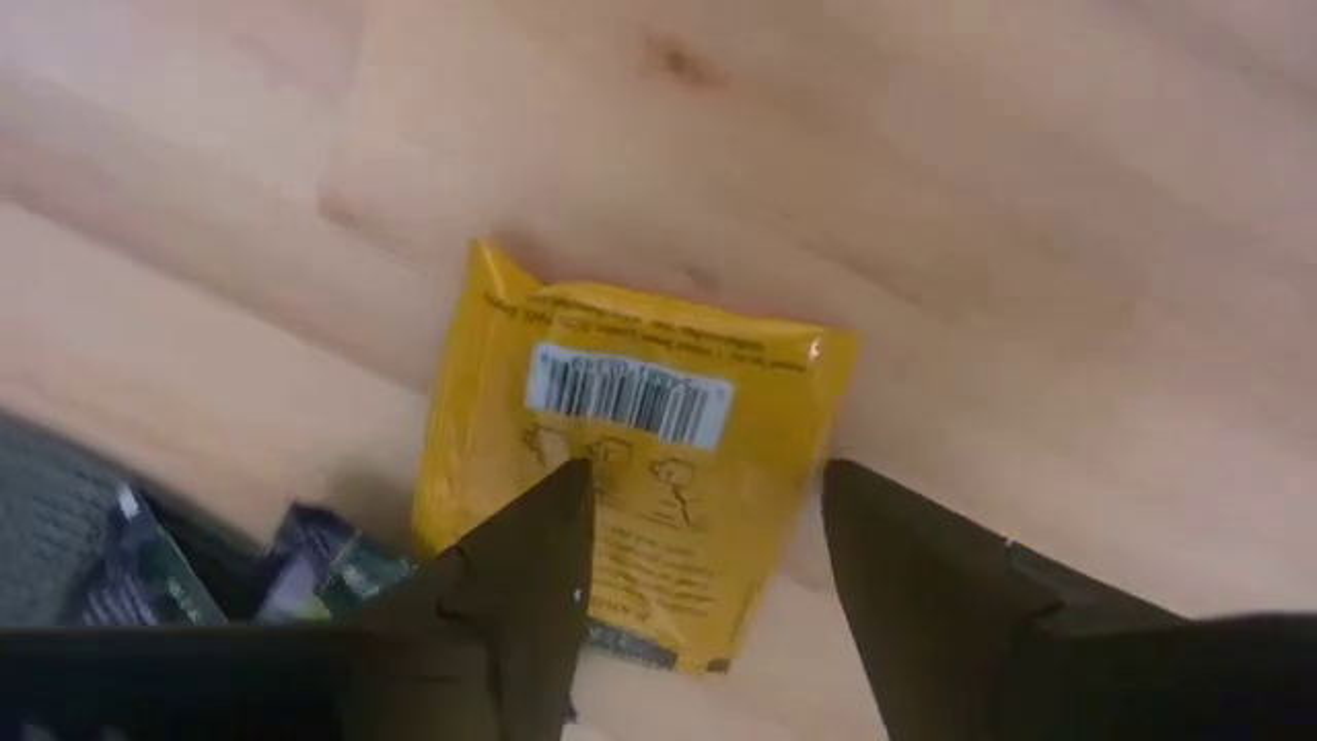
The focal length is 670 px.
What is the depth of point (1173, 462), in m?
0.104
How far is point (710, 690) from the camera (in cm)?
13.5
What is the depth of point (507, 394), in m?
0.106
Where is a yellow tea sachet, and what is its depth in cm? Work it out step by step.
Position in the image: (630, 464)
Endpoints: (426, 418), (800, 510)
Apparent size = sqrt((800 - 426)^2 + (510 - 418)^2) = 385 px
Physical size: about 6.5 cm
Depth = focal length * physical size / apparent size = 670 * 6.5 / 385 = 11.3 cm
